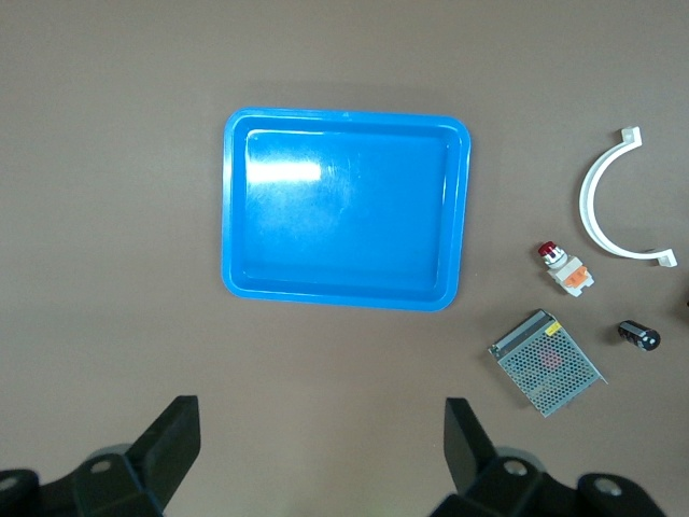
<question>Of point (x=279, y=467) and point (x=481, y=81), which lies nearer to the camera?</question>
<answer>It looks like point (x=481, y=81) is nearer.</answer>
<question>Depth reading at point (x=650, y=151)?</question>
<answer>56.8 centimeters, roughly.</answer>
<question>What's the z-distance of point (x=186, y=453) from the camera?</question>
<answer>Estimated at 14.1 centimeters.</answer>
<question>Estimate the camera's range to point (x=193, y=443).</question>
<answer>About 14.8 centimeters.</answer>
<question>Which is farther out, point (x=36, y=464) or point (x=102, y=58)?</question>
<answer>Point (x=36, y=464), it's more distant.</answer>
